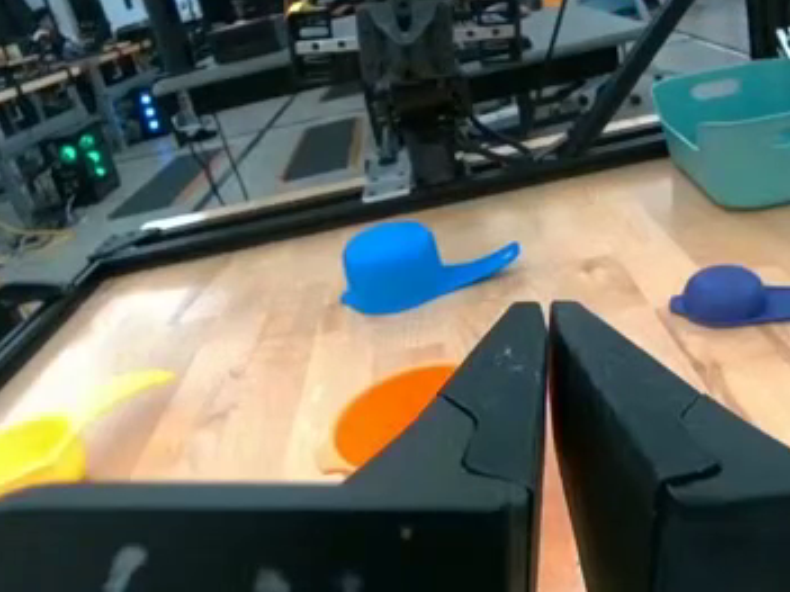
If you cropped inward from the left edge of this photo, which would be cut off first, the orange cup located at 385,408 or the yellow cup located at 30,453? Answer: The yellow cup
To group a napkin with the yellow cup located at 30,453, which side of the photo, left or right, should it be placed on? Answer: Left
